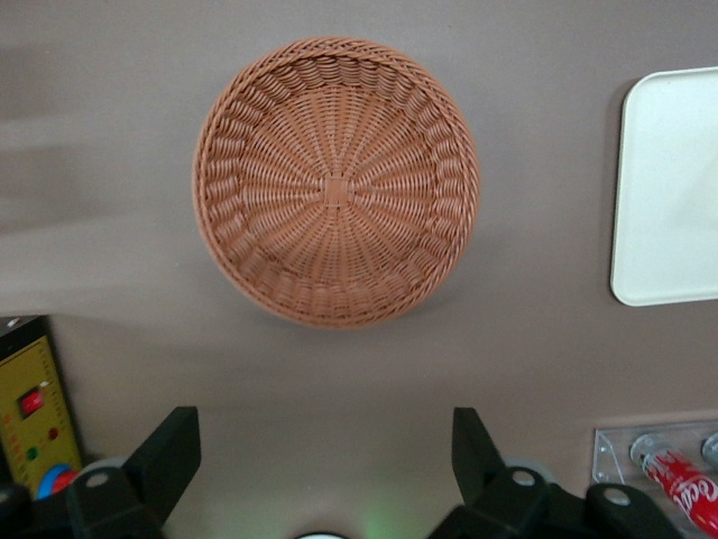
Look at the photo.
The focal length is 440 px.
camera-to-basket at (337, 179) distance	47.9 cm
depth at the tray at (673, 191)	50.1 cm
depth to point (583, 83)	46.9 cm
point (626, 189) range from camera	49.9 cm
point (288, 383) distance from lens	56.1 cm
nearest pick (point (193, 393), point (629, 137))	point (629, 137)
3D dist point (288, 383) to the tray at (673, 191)	51.7 cm
